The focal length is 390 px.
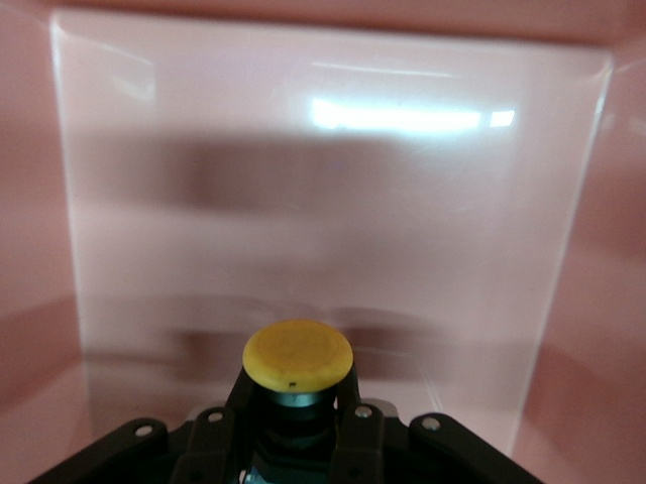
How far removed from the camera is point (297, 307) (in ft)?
0.60

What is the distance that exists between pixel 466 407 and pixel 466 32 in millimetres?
167

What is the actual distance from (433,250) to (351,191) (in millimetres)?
45

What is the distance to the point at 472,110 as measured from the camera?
156mm

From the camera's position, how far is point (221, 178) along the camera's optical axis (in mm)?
169

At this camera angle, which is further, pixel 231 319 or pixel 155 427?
pixel 231 319

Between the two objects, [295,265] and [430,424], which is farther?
[295,265]

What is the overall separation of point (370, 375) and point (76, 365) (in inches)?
5.68

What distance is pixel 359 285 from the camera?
0.585ft

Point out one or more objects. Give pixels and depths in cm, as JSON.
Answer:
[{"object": "cap", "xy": [299, 354], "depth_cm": 14.3}]

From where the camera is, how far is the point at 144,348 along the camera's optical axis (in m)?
0.19

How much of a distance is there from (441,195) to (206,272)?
111mm

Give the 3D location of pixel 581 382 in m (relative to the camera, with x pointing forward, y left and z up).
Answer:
(0.151, -0.100, -0.054)

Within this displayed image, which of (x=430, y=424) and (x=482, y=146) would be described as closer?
(x=430, y=424)

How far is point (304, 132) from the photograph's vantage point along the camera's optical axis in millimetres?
162

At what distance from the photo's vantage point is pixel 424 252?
173 millimetres

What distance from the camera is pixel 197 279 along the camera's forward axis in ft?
0.59

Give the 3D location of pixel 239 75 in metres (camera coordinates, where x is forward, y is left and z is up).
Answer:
(0.157, 0.035, 0.068)
